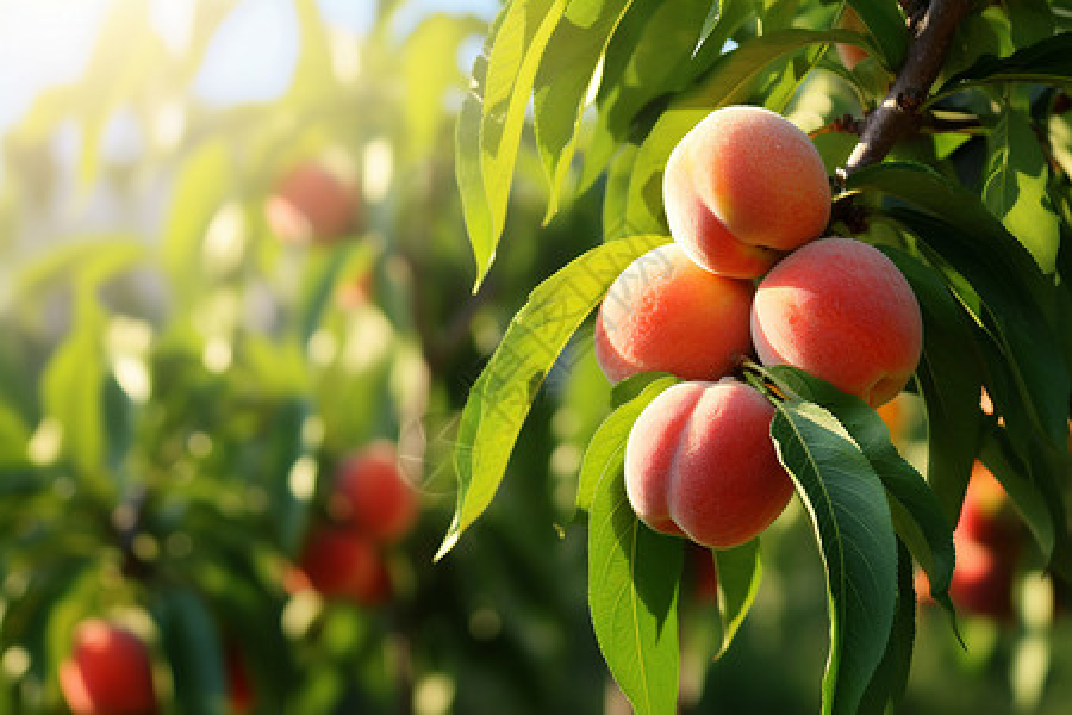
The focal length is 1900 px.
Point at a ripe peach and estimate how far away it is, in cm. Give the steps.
Pixel: (706, 463)
Edges: (675, 387), (739, 544)
Size in pixels = √((739 - 675)² + (544 - 387)²) = 170 px
Physical size ≈ 6.8 cm
Depth = focal length × physical size / size in pixels = 1900 × 6.8 / 170 = 76.0 cm
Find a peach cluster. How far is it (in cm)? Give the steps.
Pixel: (746, 313)
Edges: (699, 542), (789, 122)
Size in pixels = √((789 - 699)² + (542 - 122)²) = 430 px
Physical size ≈ 17.6 cm
Depth = focal length × physical size / size in pixels = 1900 × 17.6 / 430 = 77.8 cm
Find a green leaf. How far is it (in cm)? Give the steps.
Pixel: (527, 372)
Edges: (437, 556), (613, 241)
Size in pixels = √((613 - 437)² + (556 - 241)²) = 361 px
Physical size ≈ 15.5 cm
Depth = focal length × physical size / size in pixels = 1900 × 15.5 / 361 = 81.6 cm
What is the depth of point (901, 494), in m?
0.73
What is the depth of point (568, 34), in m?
0.84
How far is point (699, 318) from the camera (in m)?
0.80
